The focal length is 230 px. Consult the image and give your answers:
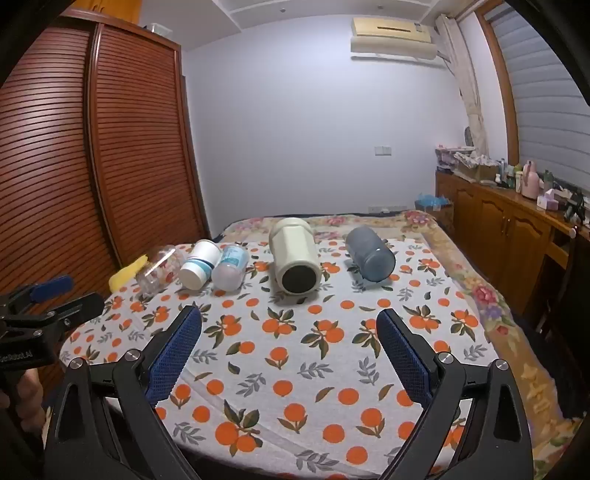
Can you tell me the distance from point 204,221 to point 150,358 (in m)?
1.55

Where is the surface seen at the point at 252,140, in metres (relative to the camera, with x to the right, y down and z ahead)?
(-0.370, -1.060, 2.108)

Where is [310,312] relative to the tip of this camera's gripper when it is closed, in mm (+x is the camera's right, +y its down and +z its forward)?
(30, 61, 191)

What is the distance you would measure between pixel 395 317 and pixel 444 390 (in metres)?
0.05

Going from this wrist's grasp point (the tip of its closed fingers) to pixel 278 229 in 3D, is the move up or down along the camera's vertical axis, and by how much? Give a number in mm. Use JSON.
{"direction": "up", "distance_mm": 65}

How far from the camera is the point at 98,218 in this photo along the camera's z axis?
2.237 ft

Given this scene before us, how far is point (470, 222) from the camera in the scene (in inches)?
53.47

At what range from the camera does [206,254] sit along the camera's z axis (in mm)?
415

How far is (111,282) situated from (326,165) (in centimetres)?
203.0

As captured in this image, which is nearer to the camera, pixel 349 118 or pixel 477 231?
pixel 477 231

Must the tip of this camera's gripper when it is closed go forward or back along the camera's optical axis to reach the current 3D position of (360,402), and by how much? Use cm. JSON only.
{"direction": "forward", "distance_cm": 5.0}

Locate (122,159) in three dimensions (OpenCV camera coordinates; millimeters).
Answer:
(-749, -385, 762)

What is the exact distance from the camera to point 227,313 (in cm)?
33.3

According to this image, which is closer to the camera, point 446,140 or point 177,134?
point 177,134

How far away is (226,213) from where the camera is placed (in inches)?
98.13

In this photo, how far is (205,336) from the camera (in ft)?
0.94

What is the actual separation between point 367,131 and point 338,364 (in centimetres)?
220.2

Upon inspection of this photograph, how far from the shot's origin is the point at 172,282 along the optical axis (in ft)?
1.41

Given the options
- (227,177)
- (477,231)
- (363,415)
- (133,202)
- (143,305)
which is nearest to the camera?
(363,415)

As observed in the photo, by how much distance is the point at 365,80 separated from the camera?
168.1cm

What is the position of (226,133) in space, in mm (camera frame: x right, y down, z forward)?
(-656, -1171, 2104)

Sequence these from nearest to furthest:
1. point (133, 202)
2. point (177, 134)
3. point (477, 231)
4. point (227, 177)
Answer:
1. point (133, 202)
2. point (177, 134)
3. point (477, 231)
4. point (227, 177)

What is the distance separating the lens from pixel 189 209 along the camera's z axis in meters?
1.32

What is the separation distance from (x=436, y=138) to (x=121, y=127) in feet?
8.46

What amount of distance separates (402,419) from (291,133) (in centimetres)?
226.7

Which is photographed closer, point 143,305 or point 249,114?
point 143,305

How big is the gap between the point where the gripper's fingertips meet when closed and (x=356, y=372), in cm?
15.3
